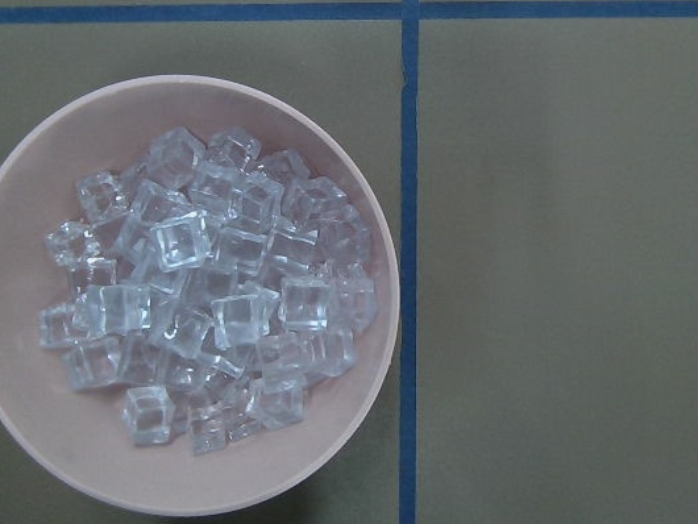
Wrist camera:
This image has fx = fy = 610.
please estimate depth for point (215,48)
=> 37.2 cm
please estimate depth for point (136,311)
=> 32.3 cm
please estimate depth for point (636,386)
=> 36.2 cm
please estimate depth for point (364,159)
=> 36.8 cm
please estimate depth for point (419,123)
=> 36.5 cm
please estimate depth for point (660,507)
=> 36.3 cm
